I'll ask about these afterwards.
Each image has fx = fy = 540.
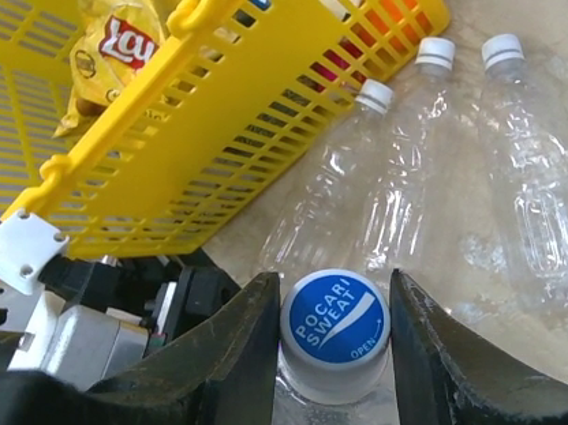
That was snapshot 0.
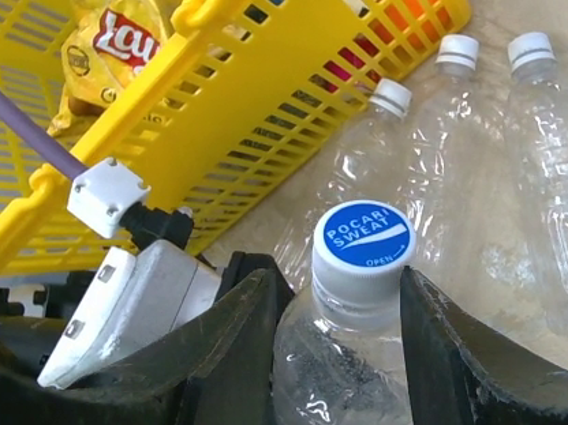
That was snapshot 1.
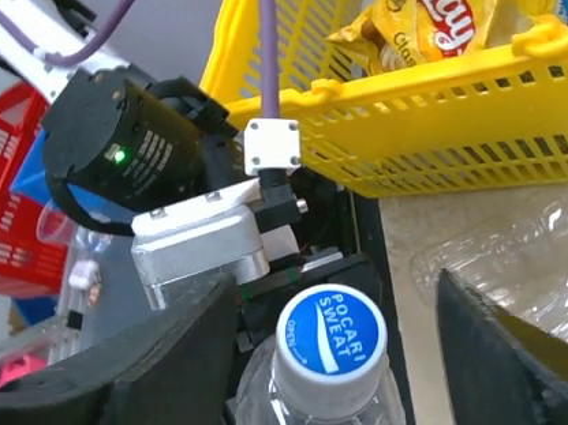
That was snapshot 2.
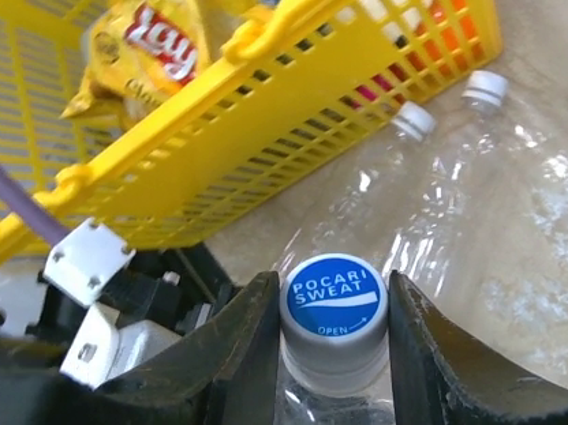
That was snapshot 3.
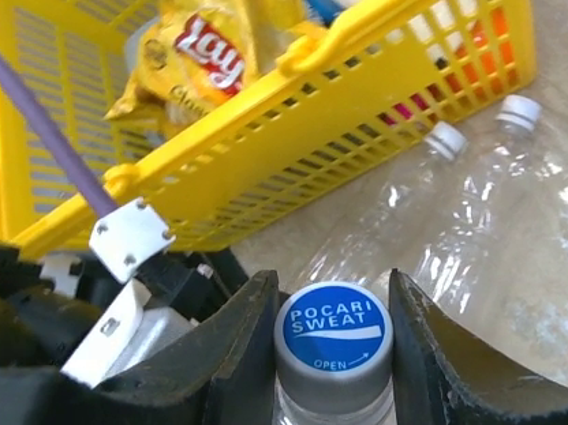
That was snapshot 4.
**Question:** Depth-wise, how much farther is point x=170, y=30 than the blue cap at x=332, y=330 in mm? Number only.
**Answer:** 310

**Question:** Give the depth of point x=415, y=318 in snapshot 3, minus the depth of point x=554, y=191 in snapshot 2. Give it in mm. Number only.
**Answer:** -372

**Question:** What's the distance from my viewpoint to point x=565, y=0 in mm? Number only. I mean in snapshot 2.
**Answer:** 374

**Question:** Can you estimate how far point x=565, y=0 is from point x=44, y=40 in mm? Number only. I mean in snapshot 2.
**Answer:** 377

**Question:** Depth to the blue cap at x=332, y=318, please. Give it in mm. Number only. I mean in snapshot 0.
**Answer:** 133

